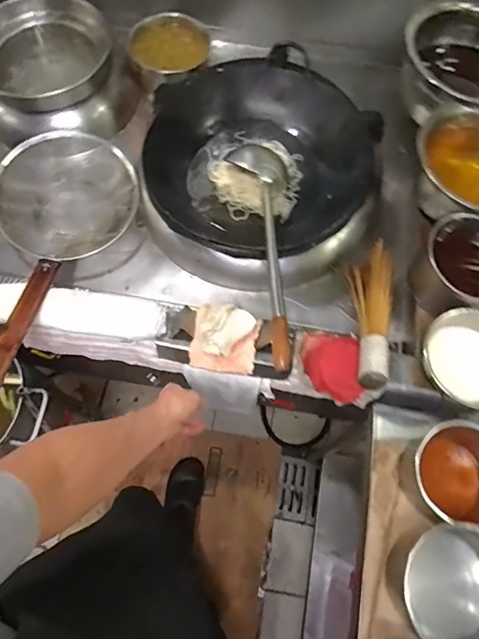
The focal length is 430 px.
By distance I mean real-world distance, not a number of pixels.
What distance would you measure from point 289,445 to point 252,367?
0.754 meters

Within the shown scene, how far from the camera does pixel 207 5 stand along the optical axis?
120.8cm

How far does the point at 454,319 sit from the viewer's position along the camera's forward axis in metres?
0.751

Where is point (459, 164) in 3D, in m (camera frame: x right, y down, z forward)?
(0.459, -0.323, 0.908)

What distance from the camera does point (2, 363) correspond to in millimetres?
688

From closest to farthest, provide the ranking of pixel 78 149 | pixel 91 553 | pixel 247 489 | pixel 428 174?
pixel 91 553
pixel 428 174
pixel 78 149
pixel 247 489

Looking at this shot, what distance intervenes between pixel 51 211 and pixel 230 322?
19.27 inches

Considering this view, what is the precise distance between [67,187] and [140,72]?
32.1 centimetres

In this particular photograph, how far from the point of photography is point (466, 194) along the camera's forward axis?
37.29 inches

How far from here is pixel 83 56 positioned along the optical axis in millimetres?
1029

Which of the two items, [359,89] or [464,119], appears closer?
[464,119]

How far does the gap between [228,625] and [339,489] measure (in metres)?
0.494

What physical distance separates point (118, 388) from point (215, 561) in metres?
0.645

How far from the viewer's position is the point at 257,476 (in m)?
1.407

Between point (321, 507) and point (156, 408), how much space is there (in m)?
0.763

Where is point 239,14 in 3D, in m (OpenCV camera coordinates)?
(-0.001, -0.851, 1.213)

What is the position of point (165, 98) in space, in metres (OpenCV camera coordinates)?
(-0.145, -0.435, 0.855)

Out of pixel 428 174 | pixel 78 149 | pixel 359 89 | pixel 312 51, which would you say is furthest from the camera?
pixel 359 89

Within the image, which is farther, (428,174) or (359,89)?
(359,89)

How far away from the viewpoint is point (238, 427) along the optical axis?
153.4 cm

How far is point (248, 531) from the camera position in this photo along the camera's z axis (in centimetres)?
135.4

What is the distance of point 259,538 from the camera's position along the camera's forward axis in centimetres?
134.6
